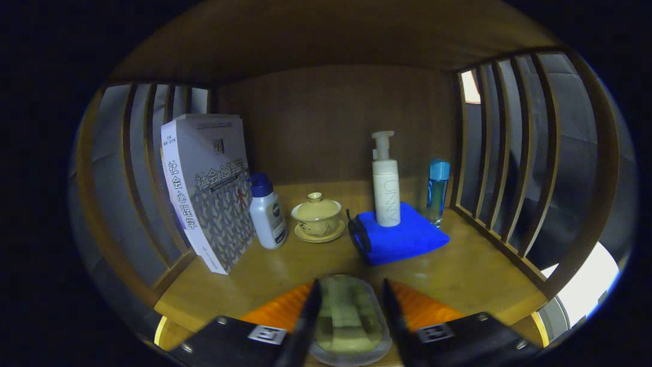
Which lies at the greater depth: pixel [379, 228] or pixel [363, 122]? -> pixel [363, 122]
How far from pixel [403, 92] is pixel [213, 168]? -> 14.3in
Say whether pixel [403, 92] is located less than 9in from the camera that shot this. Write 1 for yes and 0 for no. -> 0
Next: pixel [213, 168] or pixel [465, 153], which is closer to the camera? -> pixel [213, 168]
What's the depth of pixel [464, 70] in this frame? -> 9.8in
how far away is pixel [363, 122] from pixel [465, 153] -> 8.8in
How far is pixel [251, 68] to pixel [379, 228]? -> 16.2in
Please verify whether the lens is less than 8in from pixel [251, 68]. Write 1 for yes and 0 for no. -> 0
